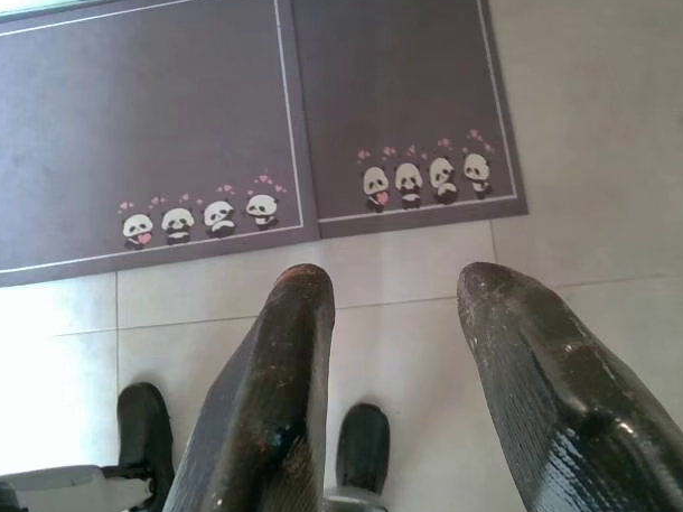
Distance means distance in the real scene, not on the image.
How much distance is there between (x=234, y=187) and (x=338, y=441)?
1.333ft

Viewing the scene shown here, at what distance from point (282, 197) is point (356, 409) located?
32.9 centimetres

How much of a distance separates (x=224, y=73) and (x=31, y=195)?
0.370 meters

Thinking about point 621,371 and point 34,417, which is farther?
point 34,417

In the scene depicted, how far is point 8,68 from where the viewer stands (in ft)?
2.472

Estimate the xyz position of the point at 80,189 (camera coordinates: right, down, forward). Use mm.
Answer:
(-420, -106, 713)

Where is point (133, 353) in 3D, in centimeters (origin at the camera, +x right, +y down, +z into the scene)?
(-31.7, 14.8, 68.2)

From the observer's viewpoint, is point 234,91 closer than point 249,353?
No

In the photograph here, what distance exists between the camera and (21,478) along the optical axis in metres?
0.427

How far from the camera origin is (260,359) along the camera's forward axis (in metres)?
0.064

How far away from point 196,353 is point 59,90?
496 millimetres

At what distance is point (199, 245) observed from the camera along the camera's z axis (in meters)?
0.685

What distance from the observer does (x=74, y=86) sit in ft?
2.414

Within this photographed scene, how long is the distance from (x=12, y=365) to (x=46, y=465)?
0.161 m

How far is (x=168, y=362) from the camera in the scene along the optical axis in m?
0.676

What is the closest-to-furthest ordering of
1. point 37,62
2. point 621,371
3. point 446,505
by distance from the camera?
point 621,371
point 446,505
point 37,62

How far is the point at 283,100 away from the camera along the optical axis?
696 millimetres

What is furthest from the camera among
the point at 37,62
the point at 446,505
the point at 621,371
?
the point at 37,62

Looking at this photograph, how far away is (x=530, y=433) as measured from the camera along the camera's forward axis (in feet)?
0.221

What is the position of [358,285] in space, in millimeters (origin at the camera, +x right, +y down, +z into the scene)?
(25, 43, 661)

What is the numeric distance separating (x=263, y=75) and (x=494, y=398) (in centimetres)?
71.2

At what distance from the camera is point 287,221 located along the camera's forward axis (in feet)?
2.213

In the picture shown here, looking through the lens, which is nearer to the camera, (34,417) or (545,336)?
(545,336)
